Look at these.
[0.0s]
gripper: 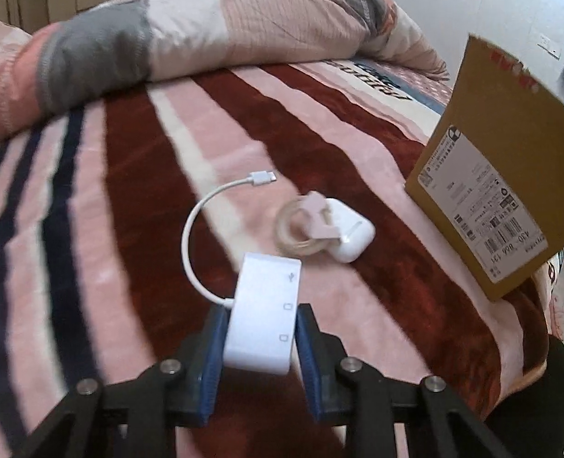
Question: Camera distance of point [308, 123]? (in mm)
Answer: 326 millimeters.

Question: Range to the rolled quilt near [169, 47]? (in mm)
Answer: 350 millimeters.

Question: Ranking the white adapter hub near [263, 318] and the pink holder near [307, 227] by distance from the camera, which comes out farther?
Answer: The pink holder.

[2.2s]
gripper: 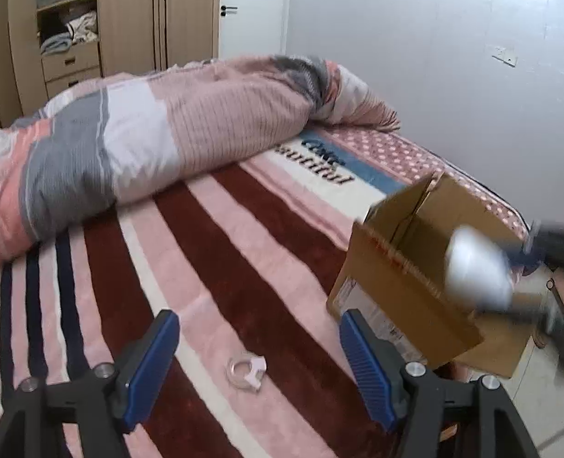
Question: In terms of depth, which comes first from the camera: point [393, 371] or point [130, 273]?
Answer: Point [393, 371].

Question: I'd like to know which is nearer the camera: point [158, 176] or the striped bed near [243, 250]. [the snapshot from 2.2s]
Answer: The striped bed near [243, 250].

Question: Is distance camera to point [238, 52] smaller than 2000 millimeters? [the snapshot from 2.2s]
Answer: No.

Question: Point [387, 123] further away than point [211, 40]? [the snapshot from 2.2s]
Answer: No.

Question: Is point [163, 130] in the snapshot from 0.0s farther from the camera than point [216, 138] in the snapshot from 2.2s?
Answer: No.

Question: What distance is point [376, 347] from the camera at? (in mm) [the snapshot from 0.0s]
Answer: 168 millimeters.

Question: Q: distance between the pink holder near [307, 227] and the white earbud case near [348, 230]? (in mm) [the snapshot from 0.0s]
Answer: 33 millimeters.

